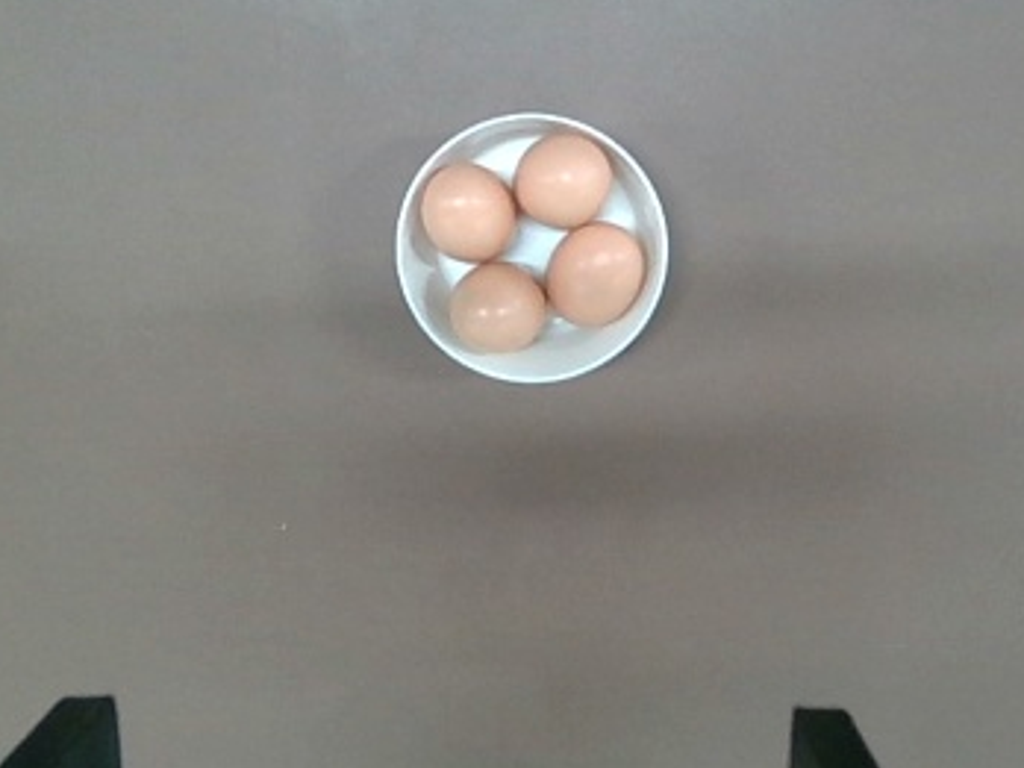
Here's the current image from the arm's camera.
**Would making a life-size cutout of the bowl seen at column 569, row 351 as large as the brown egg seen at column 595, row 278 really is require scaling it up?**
no

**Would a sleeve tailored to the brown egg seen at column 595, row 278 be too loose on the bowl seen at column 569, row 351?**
no

